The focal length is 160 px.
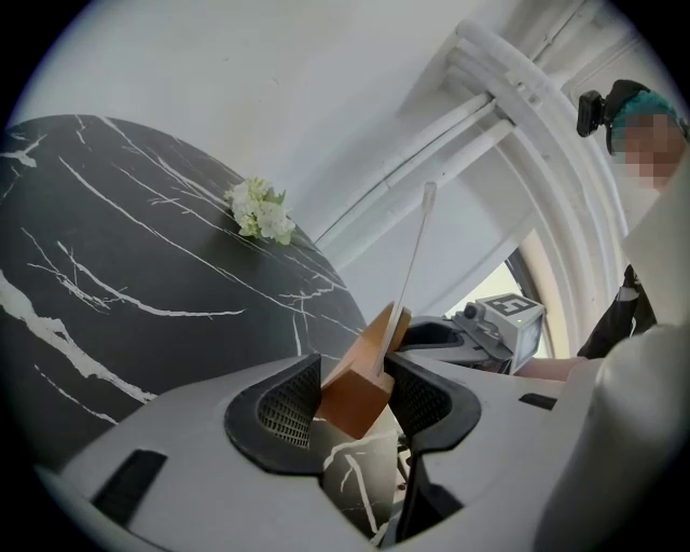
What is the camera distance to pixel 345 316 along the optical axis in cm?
36.2

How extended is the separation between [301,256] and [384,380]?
1.151 ft

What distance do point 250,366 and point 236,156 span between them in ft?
2.017

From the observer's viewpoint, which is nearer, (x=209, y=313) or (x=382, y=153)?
(x=209, y=313)

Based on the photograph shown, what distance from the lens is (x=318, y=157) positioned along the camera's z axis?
2.273 feet

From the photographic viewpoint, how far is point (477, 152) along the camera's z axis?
1.833 feet

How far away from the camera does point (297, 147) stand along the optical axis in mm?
555

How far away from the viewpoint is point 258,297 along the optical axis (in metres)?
0.198

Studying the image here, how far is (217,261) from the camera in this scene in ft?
0.573

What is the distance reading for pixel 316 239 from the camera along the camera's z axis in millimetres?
764

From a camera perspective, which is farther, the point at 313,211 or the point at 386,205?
the point at 313,211

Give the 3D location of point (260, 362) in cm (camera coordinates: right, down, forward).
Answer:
(-8.7, 8.8, 14.0)

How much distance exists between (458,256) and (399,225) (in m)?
0.394

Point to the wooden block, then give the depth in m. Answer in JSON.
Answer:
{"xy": [361, 381], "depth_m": 0.090}

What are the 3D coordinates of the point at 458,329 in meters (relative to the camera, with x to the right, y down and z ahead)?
(0.141, 0.070, 0.179)

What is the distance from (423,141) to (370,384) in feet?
2.971

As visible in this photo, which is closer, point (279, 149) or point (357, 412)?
point (357, 412)

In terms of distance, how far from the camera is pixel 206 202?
0.707 feet
